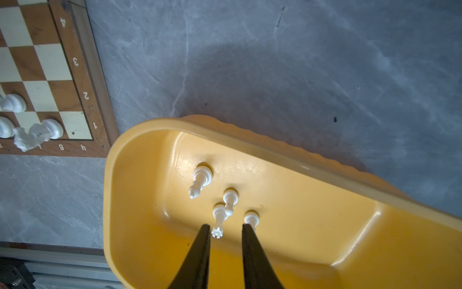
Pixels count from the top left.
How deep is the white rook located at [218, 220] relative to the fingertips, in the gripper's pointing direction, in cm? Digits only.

5.3

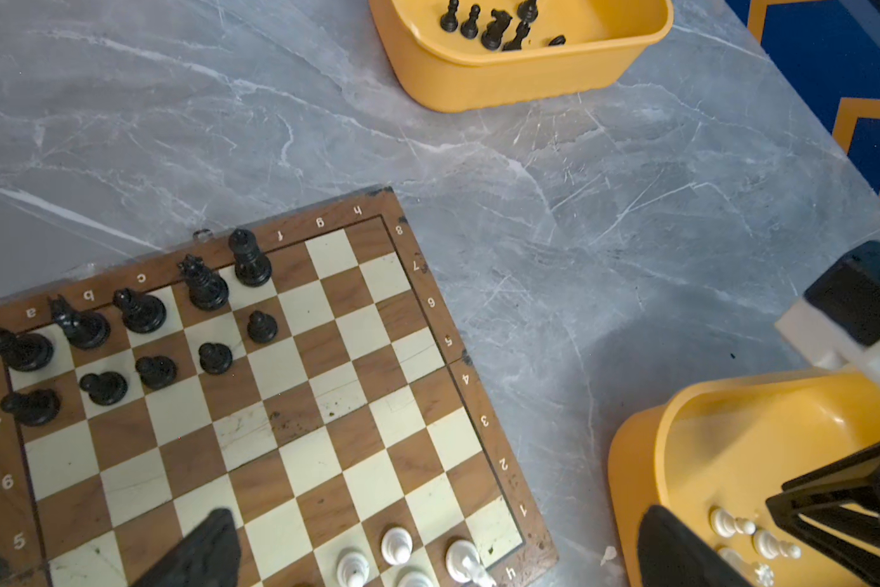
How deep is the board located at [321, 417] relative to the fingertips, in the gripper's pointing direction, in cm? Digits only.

12.1

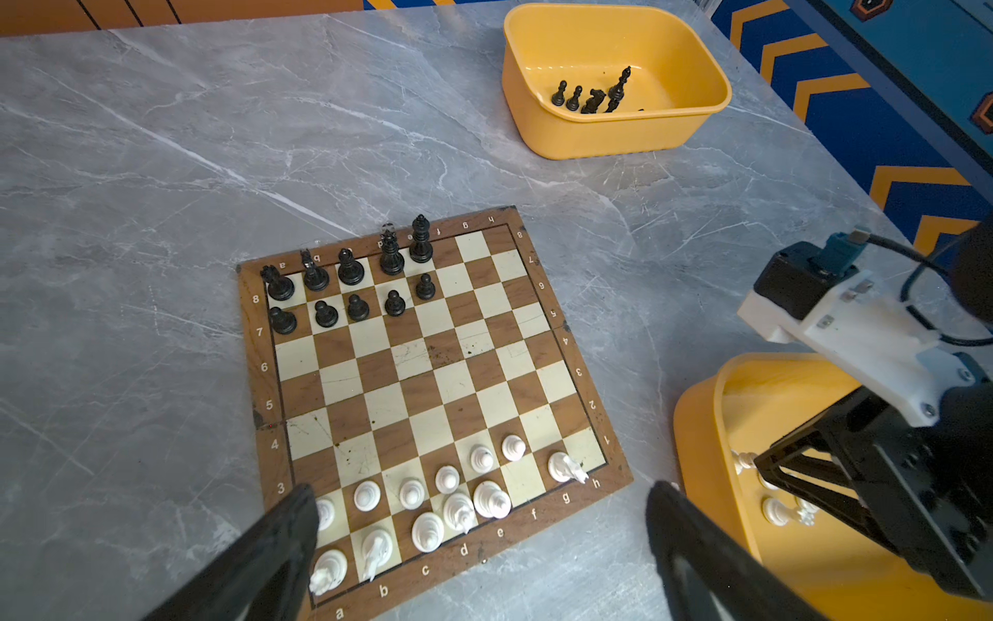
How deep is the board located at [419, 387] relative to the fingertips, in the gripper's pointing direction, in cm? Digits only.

14.3

